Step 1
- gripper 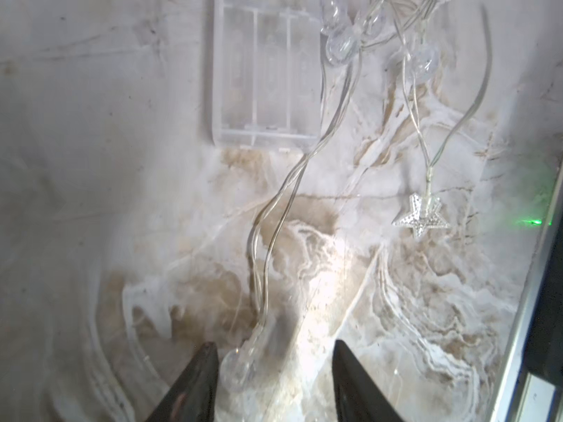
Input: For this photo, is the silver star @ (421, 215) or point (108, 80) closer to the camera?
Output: Point (108, 80)
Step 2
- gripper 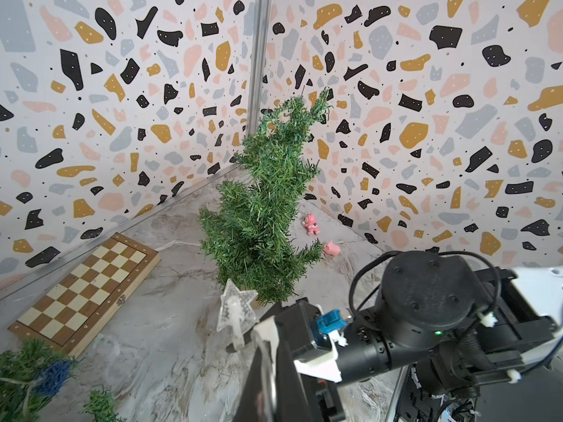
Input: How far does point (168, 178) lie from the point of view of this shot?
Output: 697 mm
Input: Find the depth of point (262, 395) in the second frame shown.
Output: 63 mm
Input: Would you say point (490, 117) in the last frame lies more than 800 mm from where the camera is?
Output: No
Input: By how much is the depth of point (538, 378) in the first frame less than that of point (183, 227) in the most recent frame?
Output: 502 mm
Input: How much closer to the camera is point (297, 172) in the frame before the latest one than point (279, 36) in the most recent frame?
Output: 571 mm
